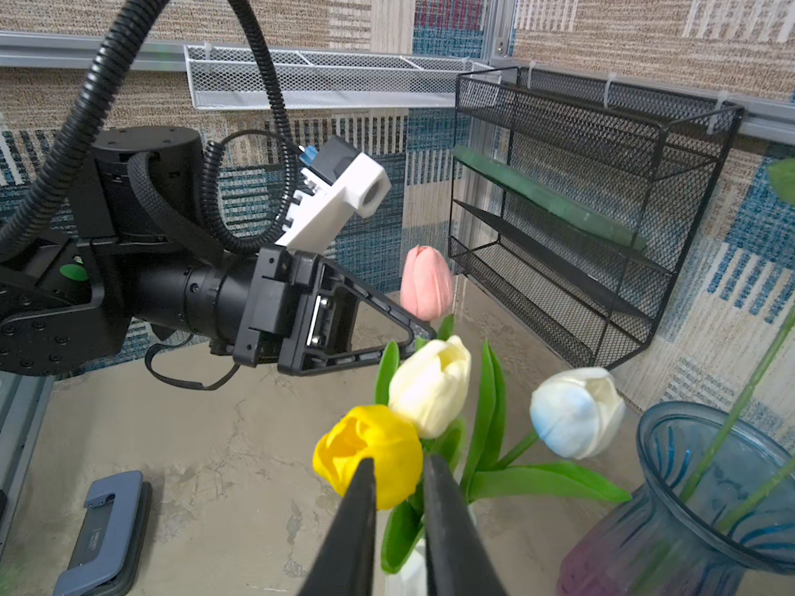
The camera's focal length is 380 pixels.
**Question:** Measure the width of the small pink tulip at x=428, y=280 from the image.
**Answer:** 31 mm

